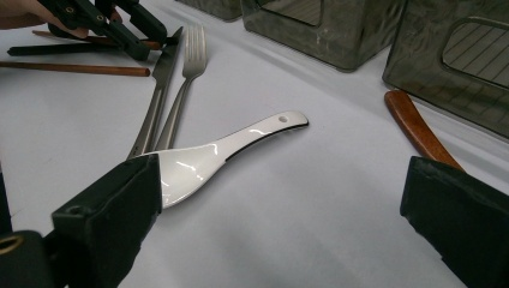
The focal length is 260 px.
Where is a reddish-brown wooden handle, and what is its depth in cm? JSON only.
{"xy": [420, 129], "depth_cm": 16.8}
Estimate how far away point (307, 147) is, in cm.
17.7
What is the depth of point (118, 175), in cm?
7.0
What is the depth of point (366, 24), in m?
0.197
